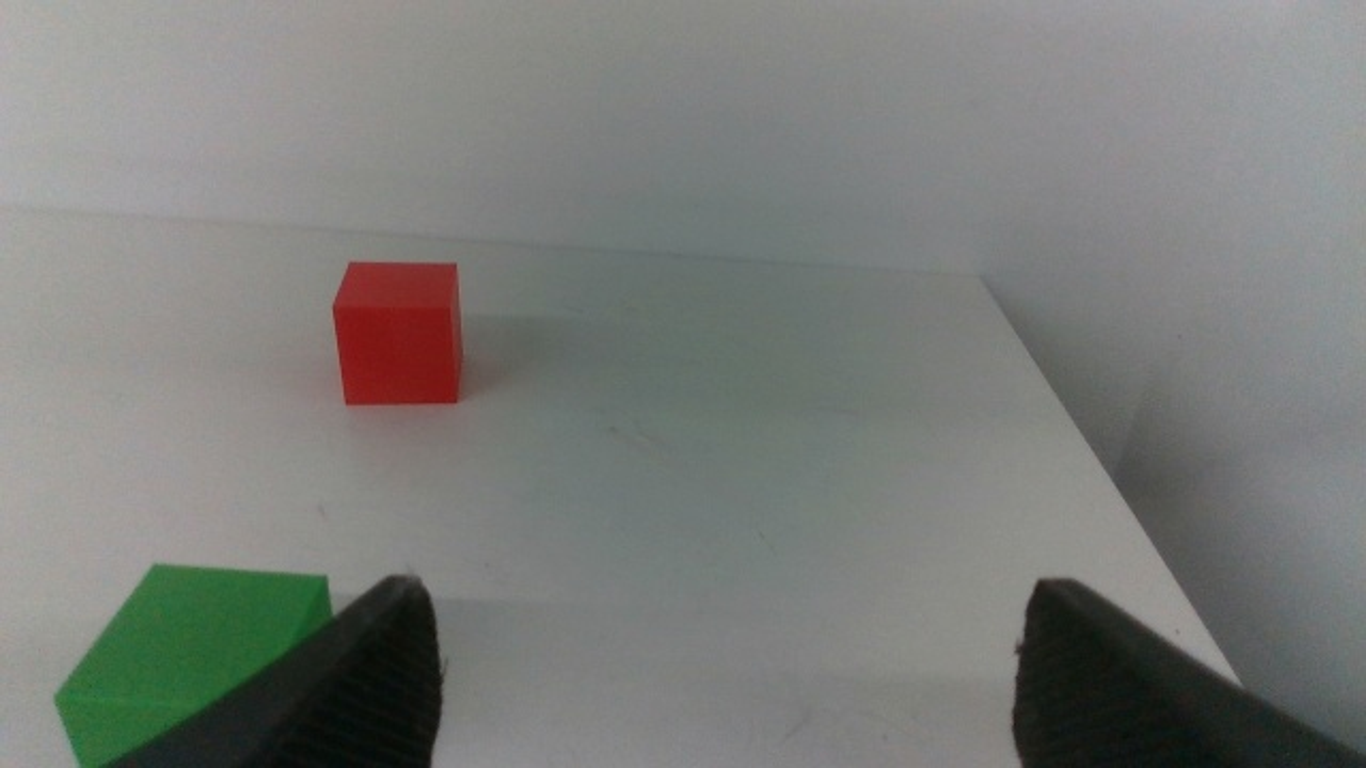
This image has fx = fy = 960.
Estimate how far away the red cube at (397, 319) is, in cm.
45.6
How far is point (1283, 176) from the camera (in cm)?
55.7
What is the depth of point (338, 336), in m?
0.428
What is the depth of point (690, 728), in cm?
31.2
